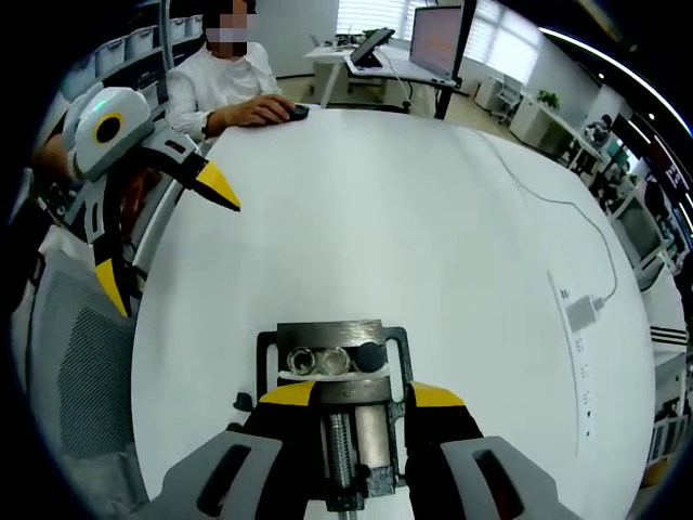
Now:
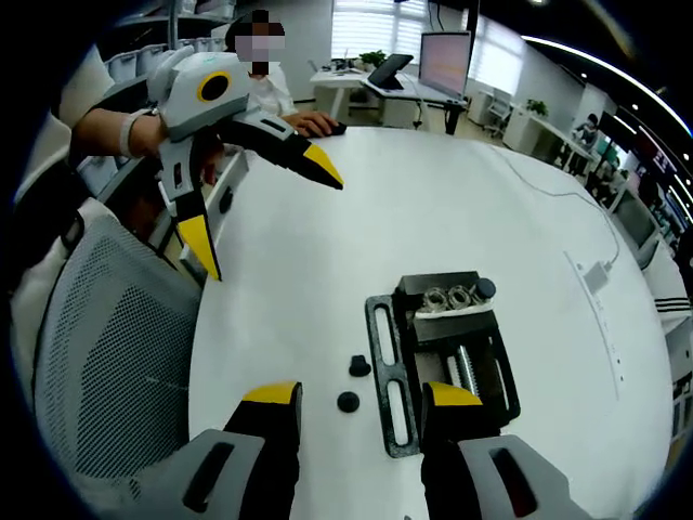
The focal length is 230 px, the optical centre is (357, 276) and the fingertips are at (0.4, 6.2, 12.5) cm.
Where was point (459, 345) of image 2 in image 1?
[333, 413]
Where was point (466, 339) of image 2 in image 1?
[344, 407]
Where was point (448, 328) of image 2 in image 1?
[316, 394]
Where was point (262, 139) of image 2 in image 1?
[166, 161]
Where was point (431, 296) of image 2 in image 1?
[297, 355]
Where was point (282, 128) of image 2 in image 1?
[182, 148]
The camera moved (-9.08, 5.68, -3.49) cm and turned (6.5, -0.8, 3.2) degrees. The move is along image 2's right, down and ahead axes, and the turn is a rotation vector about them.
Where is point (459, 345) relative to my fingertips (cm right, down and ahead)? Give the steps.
Same point in image 1: (333, 413)
Lens distortion: too large to triangulate
Estimated depth: about 16.6 cm
Right of the camera: about 8.2 cm
Down from the camera: about 5.5 cm
From the fingertips = (right, down, depth) - fingertips = (8.2, 5.5, 16.6) - (0.4, 6.2, 12.5) = (7.8, -0.7, 4.1) cm
Is that point where the fingertips would close? no
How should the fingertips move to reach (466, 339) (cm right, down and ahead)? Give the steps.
Same point in image 1: (344, 407)
Lens distortion: too large to triangulate
Estimated depth: about 16.7 cm
Right of the camera: about 8.8 cm
Down from the camera: about 5.1 cm
From the fingertips = (right, down, depth) - fingertips = (8.8, 5.1, 16.7) - (0.4, 6.2, 12.5) = (8.4, -1.1, 4.2) cm
Is that point where the fingertips would close? no
